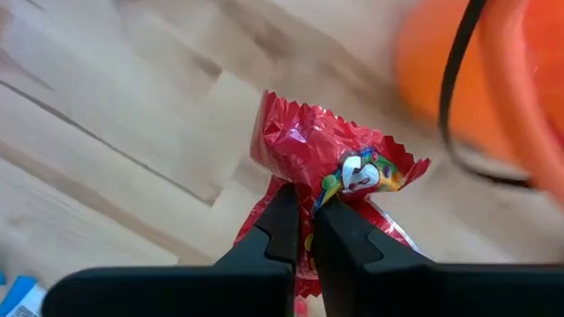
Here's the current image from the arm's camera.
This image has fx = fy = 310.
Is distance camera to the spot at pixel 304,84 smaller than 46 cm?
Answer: Yep
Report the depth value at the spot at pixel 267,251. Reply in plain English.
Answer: Roughly 6.4 cm from the viewpoint.
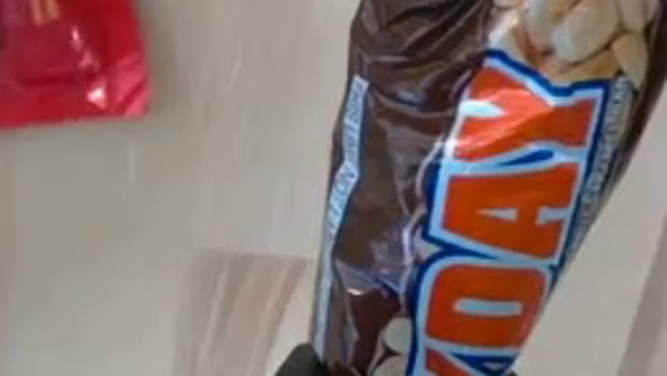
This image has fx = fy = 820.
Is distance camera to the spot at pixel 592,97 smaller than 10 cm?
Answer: Yep
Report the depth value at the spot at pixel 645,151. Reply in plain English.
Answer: Roughly 22.2 cm from the viewpoint.
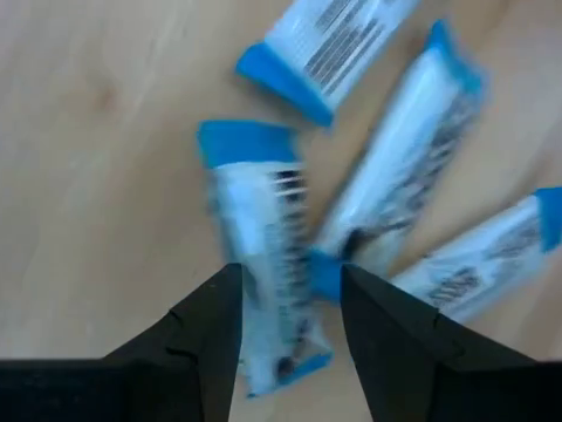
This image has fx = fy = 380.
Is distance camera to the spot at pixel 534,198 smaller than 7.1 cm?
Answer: Nope
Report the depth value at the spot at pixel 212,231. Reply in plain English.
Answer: Roughly 11.6 cm from the viewpoint.
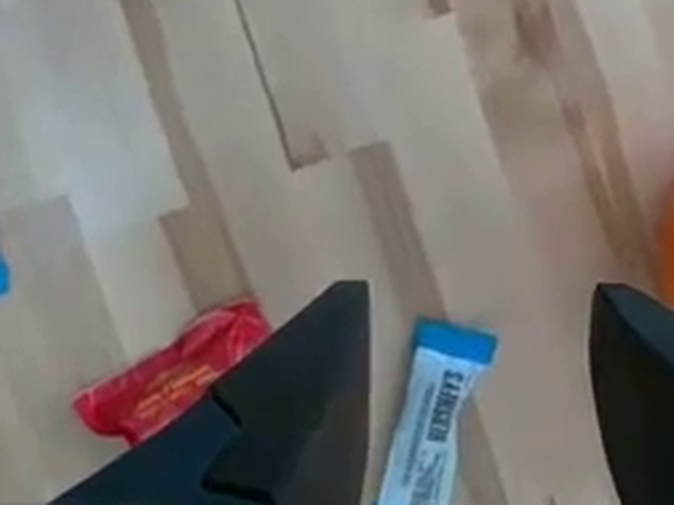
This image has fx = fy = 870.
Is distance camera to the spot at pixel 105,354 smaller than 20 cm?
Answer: Nope
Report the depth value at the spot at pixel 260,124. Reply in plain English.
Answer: Roughly 36.3 cm from the viewpoint.
